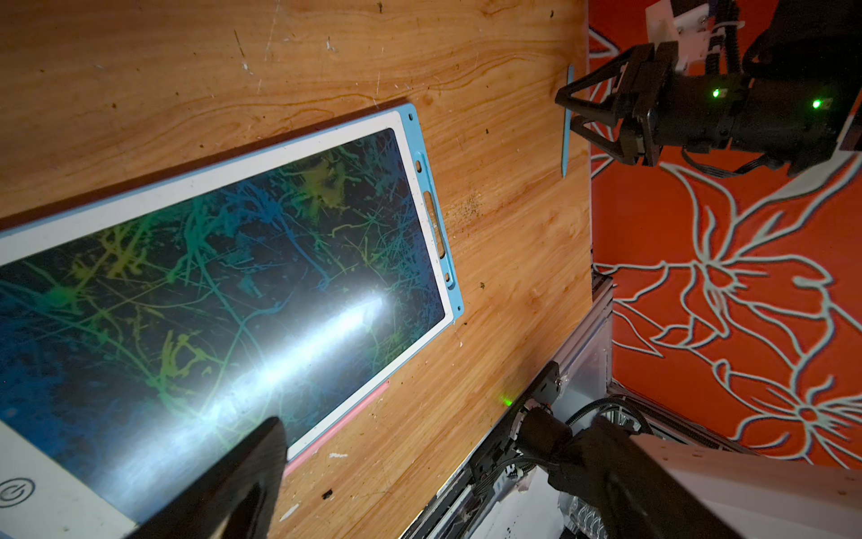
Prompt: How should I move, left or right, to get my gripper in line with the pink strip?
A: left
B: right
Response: A: left

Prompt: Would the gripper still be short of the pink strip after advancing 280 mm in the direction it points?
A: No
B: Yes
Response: A: No

